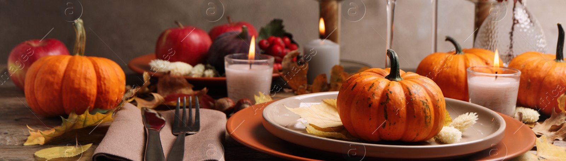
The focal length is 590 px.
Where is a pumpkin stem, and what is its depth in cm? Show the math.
Position in the image: (79, 38)
Opposite edges: (79, 18), (79, 55)
Size in pixels = 55 - 18 = 37 px
Physical size ~ 4.1 cm
Distance from the camera = focal length * physical size / size in pixels = 590 * 4.1 / 37 = 65.4 cm
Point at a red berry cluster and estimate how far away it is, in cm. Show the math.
Position in the image: (277, 48)
Opposite edges: (259, 43), (296, 49)
Size in pixels = sqrt((296 - 259)**2 + (49 - 43)**2) = 37 px
Physical size ~ 5.6 cm
Distance from the camera = focal length * physical size / size in pixels = 590 * 5.6 / 37 = 89.3 cm
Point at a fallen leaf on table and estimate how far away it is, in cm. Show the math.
Position in the image: (68, 126)
Opposite edges: (24, 143), (113, 111)
Size in pixels = sqrt((113 - 24)**2 + (143 - 111)**2) = 95 px
Physical size ~ 9.1 cm
Distance from the camera = focal length * physical size / size in pixels = 590 * 9.1 / 95 = 56.5 cm
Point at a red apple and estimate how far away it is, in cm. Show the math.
Position in the image: (30, 56)
Opposite edges: (1, 76), (58, 40)
Size in pixels = sqrt((58 - 1)**2 + (76 - 40)**2) = 67 px
Physical size ~ 8.8 cm
Distance from the camera = focal length * physical size / size in pixels = 590 * 8.8 / 67 = 77.5 cm
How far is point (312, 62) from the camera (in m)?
0.815
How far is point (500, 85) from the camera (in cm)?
59.6
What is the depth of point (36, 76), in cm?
63.3
